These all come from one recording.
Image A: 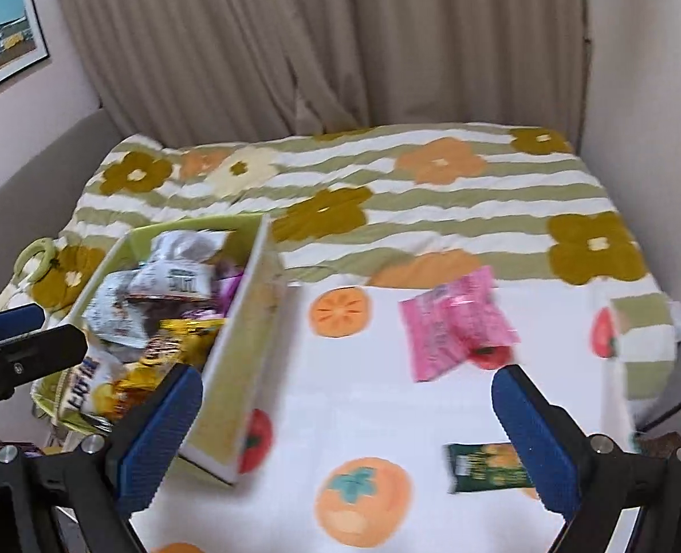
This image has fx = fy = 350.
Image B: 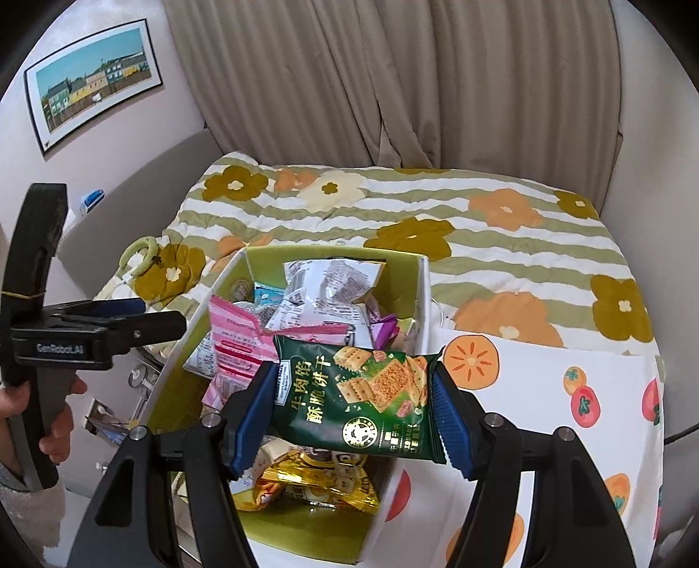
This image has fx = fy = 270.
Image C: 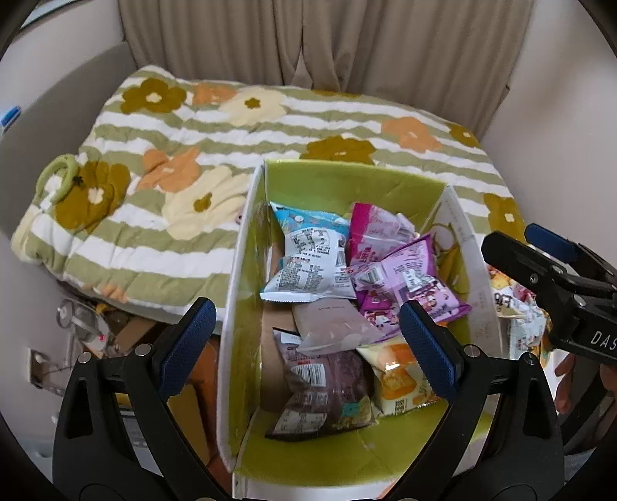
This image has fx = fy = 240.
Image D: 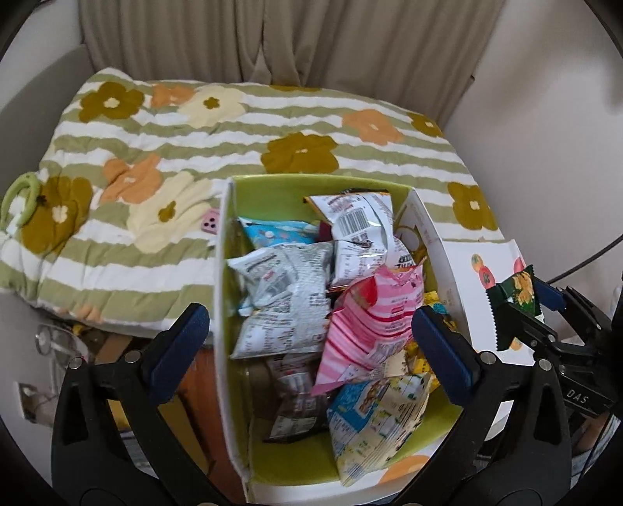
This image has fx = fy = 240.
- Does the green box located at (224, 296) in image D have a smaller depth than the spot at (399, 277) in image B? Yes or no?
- Yes.
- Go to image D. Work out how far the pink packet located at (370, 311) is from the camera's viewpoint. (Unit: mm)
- 152 millimeters.
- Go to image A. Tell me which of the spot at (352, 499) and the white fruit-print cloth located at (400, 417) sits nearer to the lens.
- The spot at (352, 499).
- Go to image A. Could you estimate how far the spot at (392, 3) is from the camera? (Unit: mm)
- 958 millimeters.
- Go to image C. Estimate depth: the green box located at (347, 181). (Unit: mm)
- 286 millimeters.
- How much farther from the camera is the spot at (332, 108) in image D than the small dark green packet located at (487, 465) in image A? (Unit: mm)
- 656 millimeters.
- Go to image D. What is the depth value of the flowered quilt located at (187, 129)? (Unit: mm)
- 714 millimeters.
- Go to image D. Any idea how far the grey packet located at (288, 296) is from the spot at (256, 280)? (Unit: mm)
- 39 millimeters.
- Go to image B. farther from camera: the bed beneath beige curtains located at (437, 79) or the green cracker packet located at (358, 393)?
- The bed beneath beige curtains.
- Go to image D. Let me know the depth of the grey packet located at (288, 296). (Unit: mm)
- 182 millimeters.
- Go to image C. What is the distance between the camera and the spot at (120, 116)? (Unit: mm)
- 606 millimeters.
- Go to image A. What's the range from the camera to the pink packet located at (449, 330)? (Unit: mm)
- 356 millimeters.
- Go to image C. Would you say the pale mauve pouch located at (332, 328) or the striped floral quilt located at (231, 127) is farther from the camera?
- The striped floral quilt.
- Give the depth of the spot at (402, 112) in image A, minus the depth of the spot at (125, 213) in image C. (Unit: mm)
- 750 millimeters.
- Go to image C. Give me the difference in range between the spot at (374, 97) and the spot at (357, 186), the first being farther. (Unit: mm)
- 703 millimeters.
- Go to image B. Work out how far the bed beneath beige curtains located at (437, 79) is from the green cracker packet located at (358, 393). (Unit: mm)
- 1244 millimeters.
